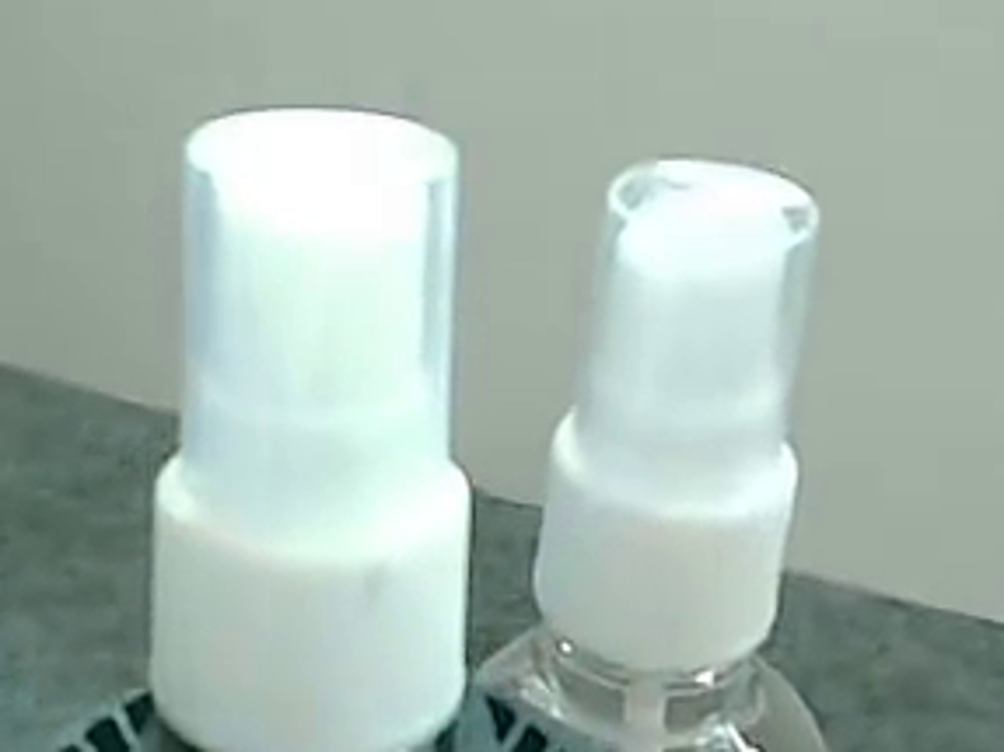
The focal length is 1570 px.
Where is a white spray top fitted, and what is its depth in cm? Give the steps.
Location: (669, 452)
Edge pixels: (646, 671), (716, 162)
Span in the image = √((716 − 646)² + (671 − 162)²) = 514 px
Real span ≈ 4.5 cm
Depth = focal length × real span / span in the image = 1570 × 4.5 / 514 = 13.7 cm
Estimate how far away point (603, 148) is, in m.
0.35
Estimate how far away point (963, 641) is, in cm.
33.5
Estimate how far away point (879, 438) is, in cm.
34.1
